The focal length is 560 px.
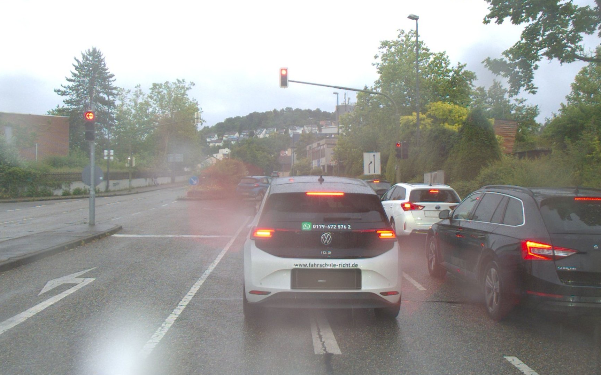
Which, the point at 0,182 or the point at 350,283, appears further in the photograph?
the point at 0,182

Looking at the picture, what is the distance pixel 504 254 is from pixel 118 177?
51.5 meters

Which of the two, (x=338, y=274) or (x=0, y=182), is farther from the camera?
(x=0, y=182)

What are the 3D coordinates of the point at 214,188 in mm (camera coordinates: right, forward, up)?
(-5554, 36229, -79)

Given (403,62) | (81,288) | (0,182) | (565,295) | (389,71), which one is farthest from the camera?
(403,62)

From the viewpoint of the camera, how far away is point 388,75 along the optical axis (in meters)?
53.0

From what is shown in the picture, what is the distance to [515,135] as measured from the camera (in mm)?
62429

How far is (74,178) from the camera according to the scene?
45.5 metres

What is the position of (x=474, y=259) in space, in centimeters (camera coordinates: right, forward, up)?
(224, 723, -88)

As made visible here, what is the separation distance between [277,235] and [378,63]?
53032mm

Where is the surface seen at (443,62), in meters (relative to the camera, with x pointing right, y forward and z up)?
(14.67, 57.52, 12.21)

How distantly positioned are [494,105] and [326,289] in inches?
3075

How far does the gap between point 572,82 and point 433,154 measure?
2594 cm

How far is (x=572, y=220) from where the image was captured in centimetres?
562

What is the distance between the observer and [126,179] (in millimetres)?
56307

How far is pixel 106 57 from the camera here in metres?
79.2

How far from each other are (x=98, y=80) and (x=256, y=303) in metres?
80.1

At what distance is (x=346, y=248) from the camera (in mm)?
5753

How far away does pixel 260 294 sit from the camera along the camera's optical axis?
19.1 feet

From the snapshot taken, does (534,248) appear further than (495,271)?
No

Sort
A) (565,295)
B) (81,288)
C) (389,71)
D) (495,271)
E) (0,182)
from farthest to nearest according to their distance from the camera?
(389,71) → (0,182) → (81,288) → (495,271) → (565,295)

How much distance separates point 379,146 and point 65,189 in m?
25.4

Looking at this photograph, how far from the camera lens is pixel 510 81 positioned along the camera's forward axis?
1559 centimetres
